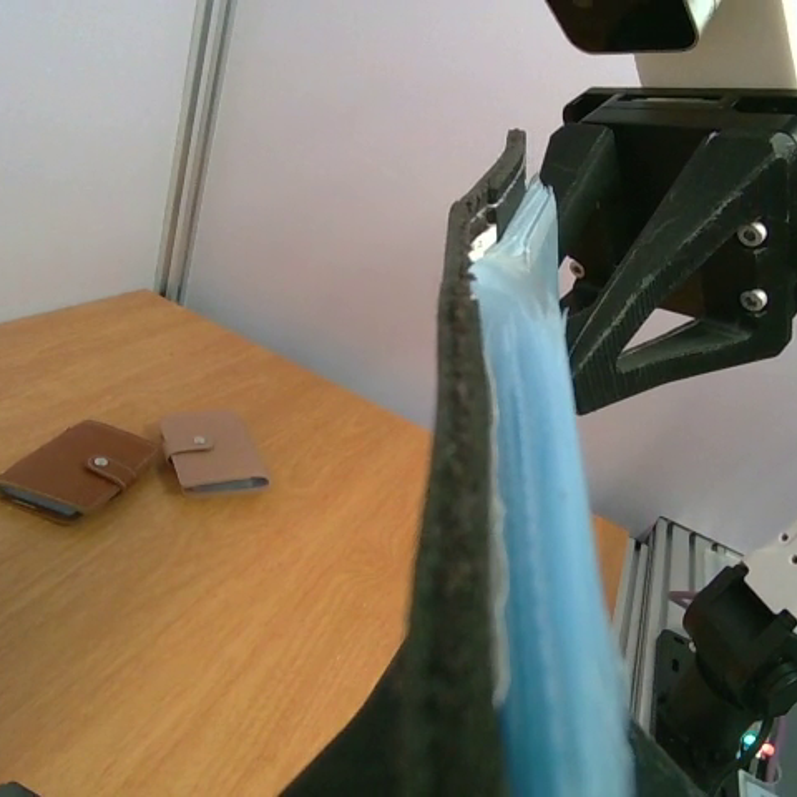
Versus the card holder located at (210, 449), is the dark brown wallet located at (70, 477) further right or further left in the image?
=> Left
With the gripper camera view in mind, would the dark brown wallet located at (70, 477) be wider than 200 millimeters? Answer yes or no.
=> No
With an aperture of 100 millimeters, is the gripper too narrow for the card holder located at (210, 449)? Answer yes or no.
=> No
